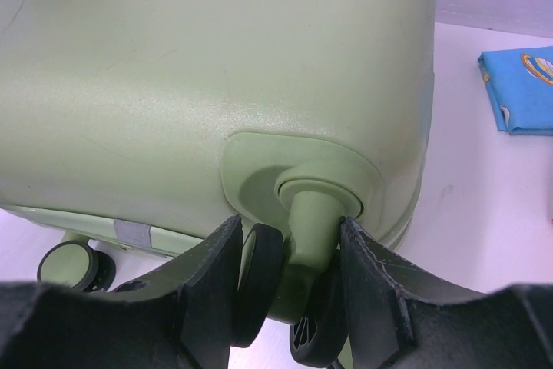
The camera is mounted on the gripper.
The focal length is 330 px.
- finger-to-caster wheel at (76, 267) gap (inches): 11.0
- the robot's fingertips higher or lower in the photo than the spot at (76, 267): higher
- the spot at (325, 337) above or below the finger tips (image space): below
